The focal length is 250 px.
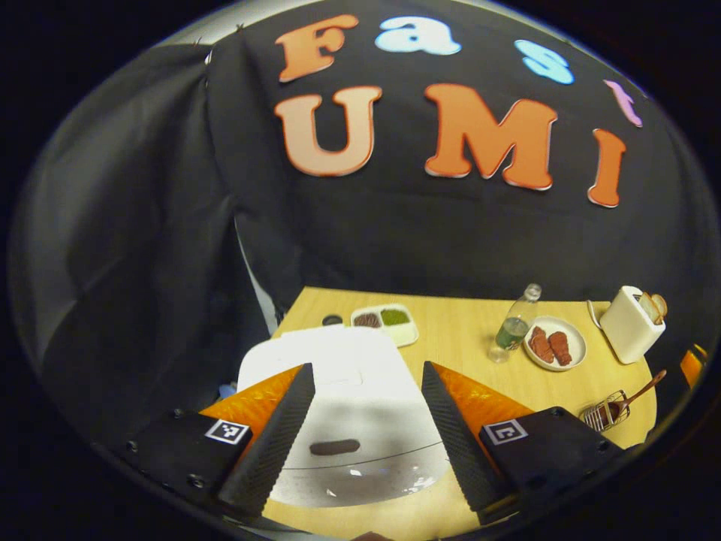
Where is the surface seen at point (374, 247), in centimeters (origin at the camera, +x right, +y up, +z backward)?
(4.2, 8.0, -73.0)

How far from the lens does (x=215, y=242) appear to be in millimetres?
788

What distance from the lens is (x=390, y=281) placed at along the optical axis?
0.776 m

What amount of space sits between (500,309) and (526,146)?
520 mm

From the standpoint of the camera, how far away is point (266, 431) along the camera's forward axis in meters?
0.071

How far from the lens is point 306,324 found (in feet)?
2.114

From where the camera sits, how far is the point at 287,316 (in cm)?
68.2

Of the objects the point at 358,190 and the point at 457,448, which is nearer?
the point at 457,448

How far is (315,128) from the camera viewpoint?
585mm

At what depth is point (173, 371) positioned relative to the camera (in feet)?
1.807

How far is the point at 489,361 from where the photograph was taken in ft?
1.490

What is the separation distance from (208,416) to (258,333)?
117.9cm

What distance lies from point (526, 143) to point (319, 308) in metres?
0.774

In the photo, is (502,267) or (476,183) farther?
(502,267)

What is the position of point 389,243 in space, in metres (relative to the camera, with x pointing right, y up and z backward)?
(0.086, 0.090, -0.706)

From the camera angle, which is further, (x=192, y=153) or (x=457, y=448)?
(x=192, y=153)

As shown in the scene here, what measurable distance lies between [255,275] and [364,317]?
629mm
